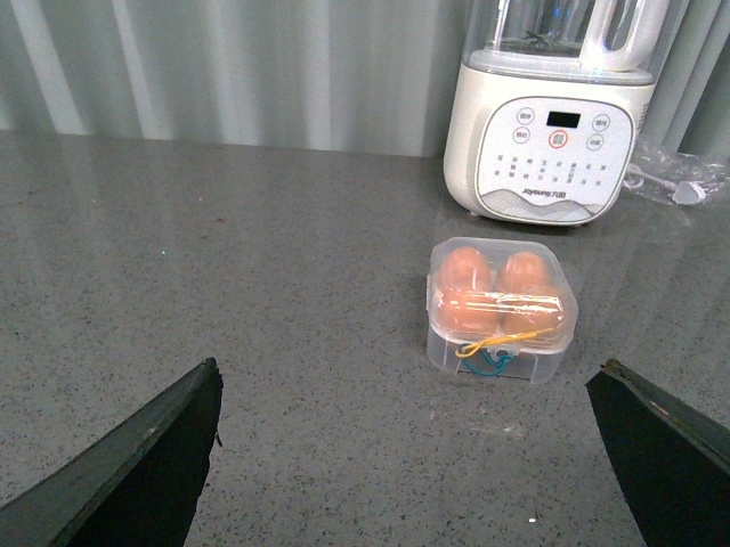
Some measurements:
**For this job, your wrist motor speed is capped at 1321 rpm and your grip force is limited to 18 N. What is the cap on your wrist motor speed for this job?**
1321 rpm

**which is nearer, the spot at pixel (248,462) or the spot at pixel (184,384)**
The spot at pixel (184,384)

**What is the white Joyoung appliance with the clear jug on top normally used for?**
Blending food or drinks

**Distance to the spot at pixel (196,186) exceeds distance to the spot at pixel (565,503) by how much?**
14.0 inches

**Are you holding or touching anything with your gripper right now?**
No, your gripper is open and isn't holding or touching any object.

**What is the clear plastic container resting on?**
The clear plastic container is on the dark grey speckled surface.

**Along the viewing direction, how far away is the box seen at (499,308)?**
12.0 inches

